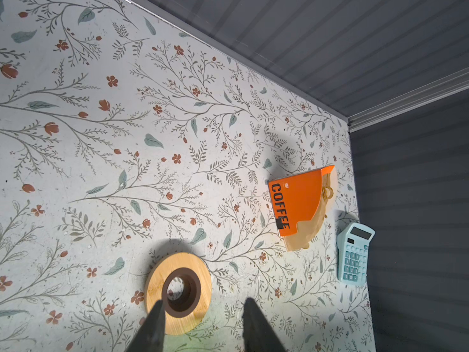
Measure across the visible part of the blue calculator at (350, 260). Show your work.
Physical span ≈ 14.6 cm
Edges: (346, 283), (358, 223)
Span in pixels = sqrt((358 - 346)^2 + (283 - 223)^2) = 61 px
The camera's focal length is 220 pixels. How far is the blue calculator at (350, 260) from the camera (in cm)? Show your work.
Depth = focal length * physical span / span in pixels = 220 * 14.6 / 61 = 52.7 cm
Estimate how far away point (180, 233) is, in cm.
34.0
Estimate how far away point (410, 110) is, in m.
0.640
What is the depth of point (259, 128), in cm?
47.8
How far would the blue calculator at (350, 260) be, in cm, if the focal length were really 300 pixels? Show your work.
Depth = focal length * physical span / span in pixels = 300 * 14.6 / 61 = 71.8 cm
